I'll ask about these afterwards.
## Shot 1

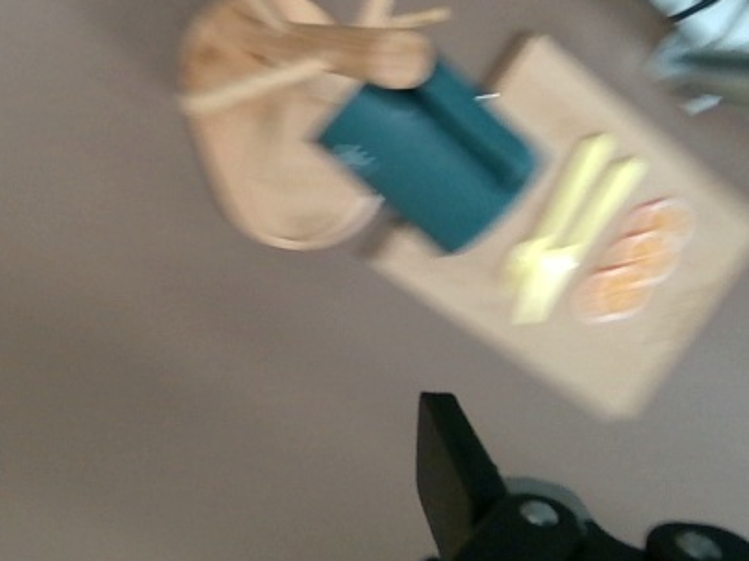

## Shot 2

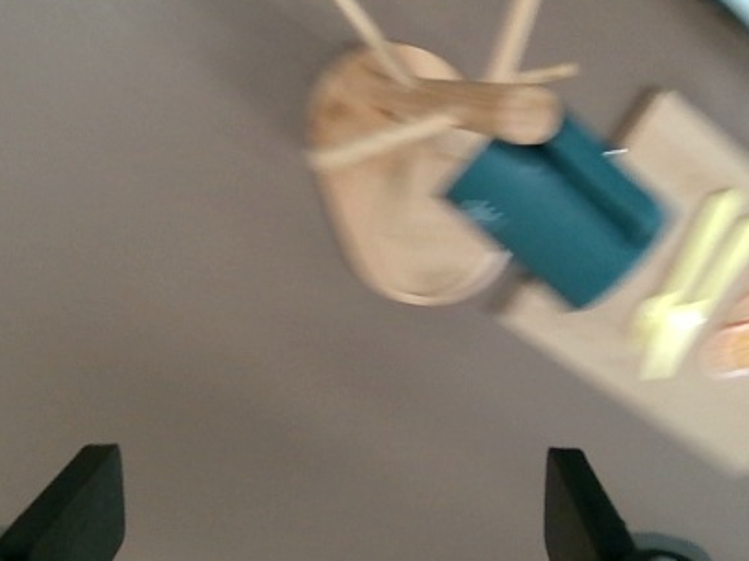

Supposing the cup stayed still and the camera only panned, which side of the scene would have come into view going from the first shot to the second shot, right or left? left
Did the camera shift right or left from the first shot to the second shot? left
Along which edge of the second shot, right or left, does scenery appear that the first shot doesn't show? left
